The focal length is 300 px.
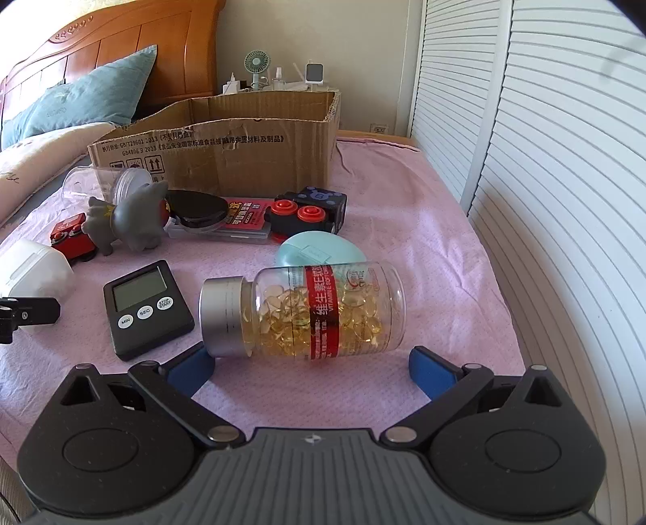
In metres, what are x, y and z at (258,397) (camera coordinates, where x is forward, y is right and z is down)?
(0.135, -0.026, 0.058)

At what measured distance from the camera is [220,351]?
0.127 meters

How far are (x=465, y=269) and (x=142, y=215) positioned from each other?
0.244m

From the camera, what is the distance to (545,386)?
6.6 cm

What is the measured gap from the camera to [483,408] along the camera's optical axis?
77 mm

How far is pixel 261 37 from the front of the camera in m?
0.984

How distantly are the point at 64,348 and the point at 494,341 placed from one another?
272 millimetres

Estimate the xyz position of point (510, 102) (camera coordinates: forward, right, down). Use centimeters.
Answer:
(39.0, 36.1, -31.8)

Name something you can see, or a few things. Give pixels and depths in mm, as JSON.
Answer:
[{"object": "black timer", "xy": [147, 309], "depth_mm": 163}, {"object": "teal oval case", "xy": [319, 253], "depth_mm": 184}]

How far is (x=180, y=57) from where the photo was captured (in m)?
0.889

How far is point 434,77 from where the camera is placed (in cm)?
84.1

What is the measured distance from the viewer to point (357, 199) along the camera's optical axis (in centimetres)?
28.3

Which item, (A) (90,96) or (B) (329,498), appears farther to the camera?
(A) (90,96)

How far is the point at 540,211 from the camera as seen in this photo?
35.1cm

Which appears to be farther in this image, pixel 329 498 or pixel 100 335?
pixel 100 335

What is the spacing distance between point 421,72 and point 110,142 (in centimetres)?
122.8

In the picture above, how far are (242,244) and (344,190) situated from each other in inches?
5.15

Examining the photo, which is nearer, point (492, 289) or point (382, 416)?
point (382, 416)
